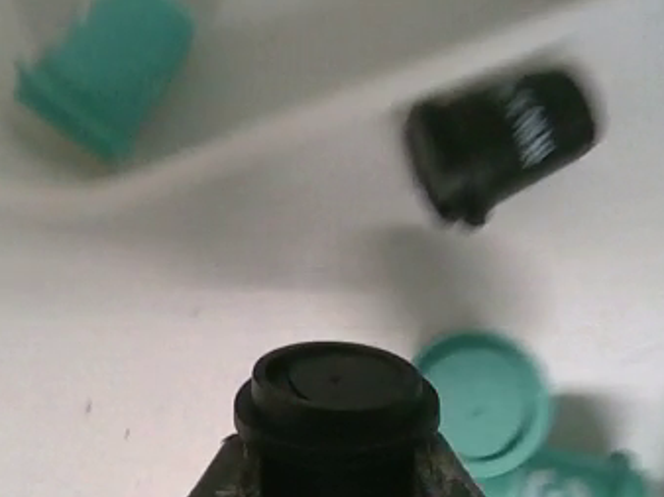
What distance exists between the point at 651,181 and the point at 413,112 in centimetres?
7.3

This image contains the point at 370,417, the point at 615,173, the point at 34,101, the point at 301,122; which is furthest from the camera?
the point at 615,173

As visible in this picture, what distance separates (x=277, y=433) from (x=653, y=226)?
0.14m

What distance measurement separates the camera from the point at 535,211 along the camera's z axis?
8.63 inches

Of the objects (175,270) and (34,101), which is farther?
(175,270)

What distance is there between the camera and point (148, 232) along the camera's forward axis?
224mm

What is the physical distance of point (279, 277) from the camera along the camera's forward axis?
223 mm

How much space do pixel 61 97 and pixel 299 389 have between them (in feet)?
0.36

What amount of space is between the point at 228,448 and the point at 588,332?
0.428ft

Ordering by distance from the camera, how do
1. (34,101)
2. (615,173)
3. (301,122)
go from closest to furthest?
1. (301,122)
2. (34,101)
3. (615,173)

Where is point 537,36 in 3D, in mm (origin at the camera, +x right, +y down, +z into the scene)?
(39, -40, 154)

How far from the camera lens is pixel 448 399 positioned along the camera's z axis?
0.18 meters

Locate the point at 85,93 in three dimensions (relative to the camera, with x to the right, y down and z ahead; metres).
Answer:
(-0.062, -0.039, 0.195)

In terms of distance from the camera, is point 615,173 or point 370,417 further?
point 615,173

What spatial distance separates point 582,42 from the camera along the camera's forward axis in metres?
0.22

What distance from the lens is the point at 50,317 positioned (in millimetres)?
227

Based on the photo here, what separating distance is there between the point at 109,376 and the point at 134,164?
0.06 meters

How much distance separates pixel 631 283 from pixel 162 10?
14.6 centimetres

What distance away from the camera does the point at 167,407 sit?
0.746ft

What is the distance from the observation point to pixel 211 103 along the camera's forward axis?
220 mm

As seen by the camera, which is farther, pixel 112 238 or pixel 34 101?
pixel 112 238

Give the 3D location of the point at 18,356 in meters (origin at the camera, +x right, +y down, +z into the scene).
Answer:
(-0.096, 0.033, 0.229)

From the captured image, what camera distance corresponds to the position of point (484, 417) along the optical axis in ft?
0.60
